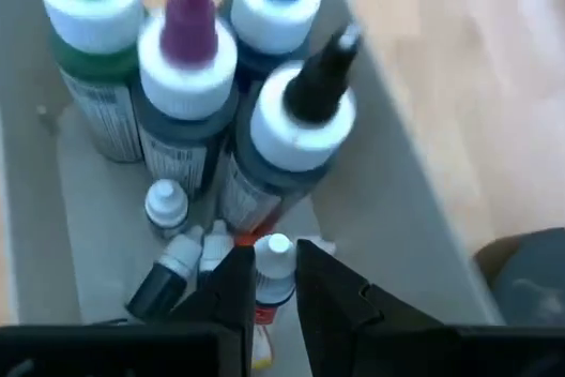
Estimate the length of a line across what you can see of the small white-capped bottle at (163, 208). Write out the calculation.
Actual size ~ 1.7 cm
Endpoints: (144, 208), (187, 208)
Size in pixels = 187 - 144 = 43 px
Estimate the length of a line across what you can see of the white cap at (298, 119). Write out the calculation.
Actual size ~ 2.5 cm
Endpoints: (258, 97), (340, 143)
Size in pixels = sqrt((340 - 258)**2 + (143 - 97)**2) = 94 px
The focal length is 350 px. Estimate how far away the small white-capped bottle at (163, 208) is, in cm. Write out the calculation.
Distance from the camera = focal length * actual size / size in pixels = 350 * 1.7 / 43 = 13.8 cm
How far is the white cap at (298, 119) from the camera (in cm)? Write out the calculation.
Distance from the camera = focal length * actual size / size in pixels = 350 * 2.5 / 94 = 9.3 cm
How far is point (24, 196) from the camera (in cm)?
12.7
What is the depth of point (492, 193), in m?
0.221
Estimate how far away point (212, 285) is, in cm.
7.4
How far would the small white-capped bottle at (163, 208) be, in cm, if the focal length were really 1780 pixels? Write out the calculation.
Distance from the camera = focal length * actual size / size in pixels = 1780 * 1.7 / 43 = 70.4 cm
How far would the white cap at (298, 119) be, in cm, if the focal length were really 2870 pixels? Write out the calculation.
Distance from the camera = focal length * actual size / size in pixels = 2870 * 2.5 / 94 = 76.3 cm
